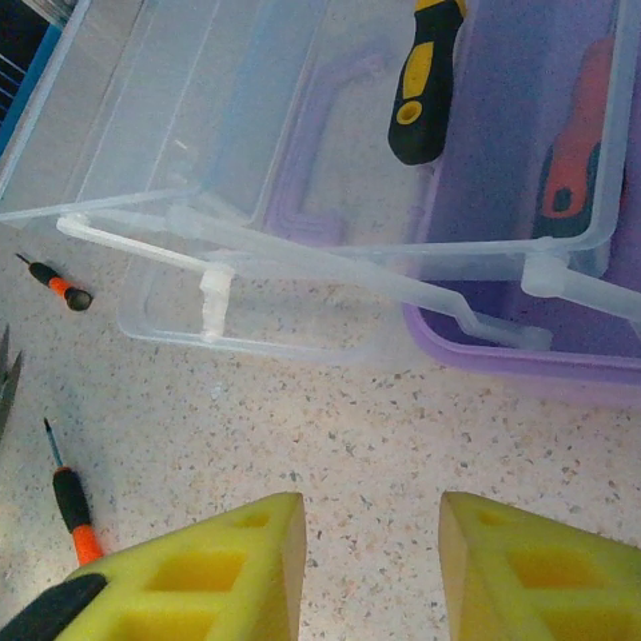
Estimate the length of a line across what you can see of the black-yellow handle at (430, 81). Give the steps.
Physical size ~ 1.6 cm
Edge pixels: (400, 76), (453, 85)
Size in the image = sqrt((453 - 400)**2 + (85 - 76)**2) = 54 px
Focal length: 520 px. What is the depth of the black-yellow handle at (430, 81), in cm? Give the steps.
Distance = focal length * physical size / size in the image = 520 * 1.6 / 54 = 15.4 cm
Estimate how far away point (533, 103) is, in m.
0.225
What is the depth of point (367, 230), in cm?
26.5
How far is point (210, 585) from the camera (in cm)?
7.2
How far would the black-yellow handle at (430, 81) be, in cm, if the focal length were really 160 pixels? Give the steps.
Distance = focal length * physical size / size in the image = 160 * 1.6 / 54 = 4.7 cm
